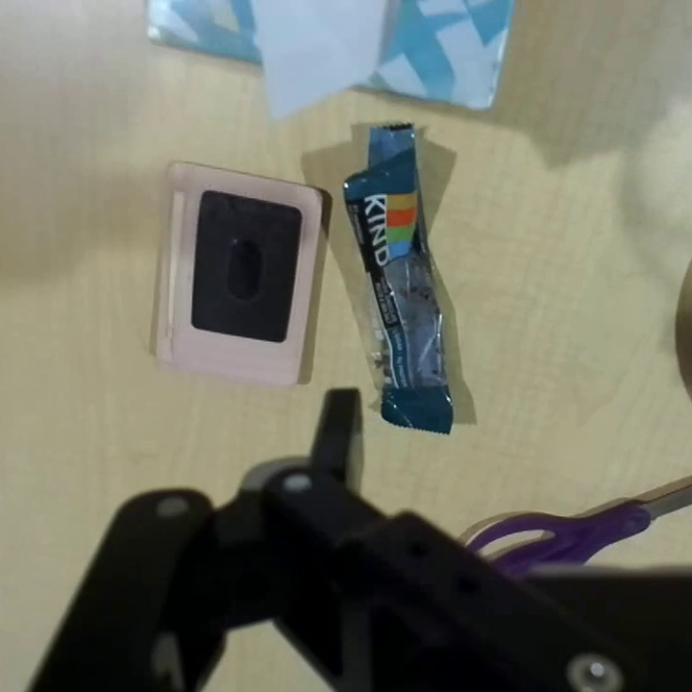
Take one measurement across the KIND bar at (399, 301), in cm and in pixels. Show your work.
Actual size ≈ 16.2 cm
Opposite edges: (374, 129), (418, 428)
Size in the image = √((418 − 374)² + (428 − 129)²) = 302 px
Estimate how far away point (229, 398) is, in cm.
41.4
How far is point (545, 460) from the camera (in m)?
0.422
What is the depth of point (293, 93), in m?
0.348
